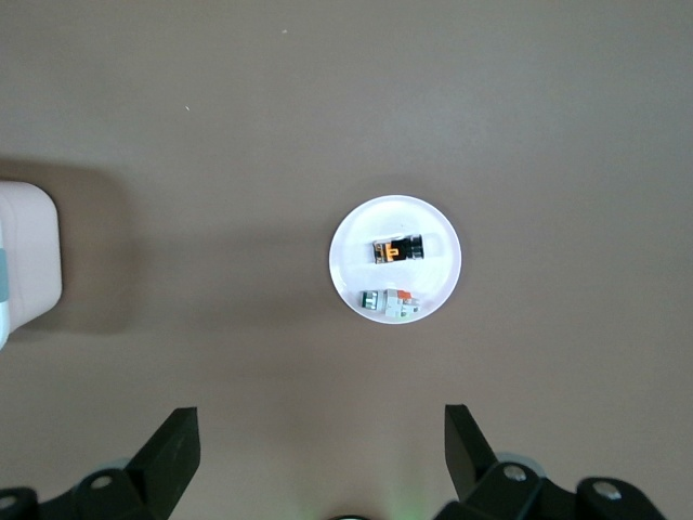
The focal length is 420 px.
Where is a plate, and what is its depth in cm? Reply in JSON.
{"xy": [391, 217], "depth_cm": 59.2}
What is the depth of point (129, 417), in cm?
68.2
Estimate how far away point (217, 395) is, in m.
0.666
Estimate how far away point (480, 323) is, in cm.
62.3
